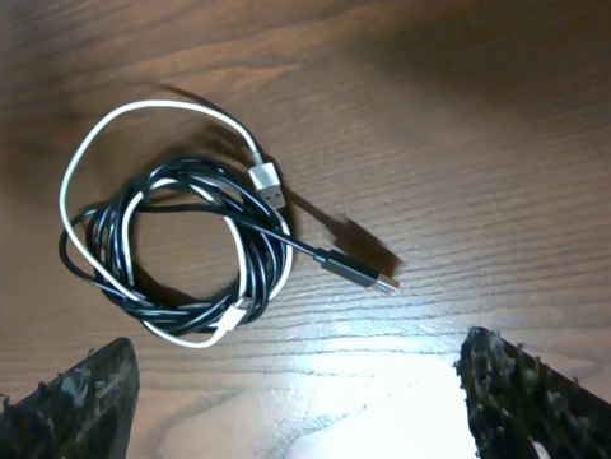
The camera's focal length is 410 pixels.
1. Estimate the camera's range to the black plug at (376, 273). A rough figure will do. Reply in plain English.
8 in, roughly.
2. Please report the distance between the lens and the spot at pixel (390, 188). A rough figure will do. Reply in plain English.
Depth: 9 in.
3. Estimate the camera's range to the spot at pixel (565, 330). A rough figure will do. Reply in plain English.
Maybe 8 in.
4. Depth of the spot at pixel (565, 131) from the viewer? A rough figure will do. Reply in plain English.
8 in.
